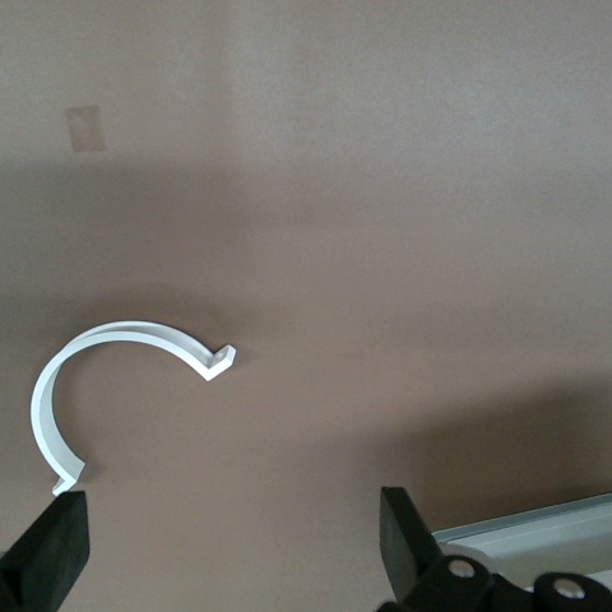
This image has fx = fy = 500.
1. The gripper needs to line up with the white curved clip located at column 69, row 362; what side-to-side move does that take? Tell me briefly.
For the white curved clip located at column 69, row 362: 0.15 m to the left.
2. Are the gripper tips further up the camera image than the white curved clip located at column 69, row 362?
Nope.
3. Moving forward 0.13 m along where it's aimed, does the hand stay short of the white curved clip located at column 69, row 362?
yep
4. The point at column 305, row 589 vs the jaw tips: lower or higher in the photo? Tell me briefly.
In the photo, the point at column 305, row 589 appears lower than the jaw tips.
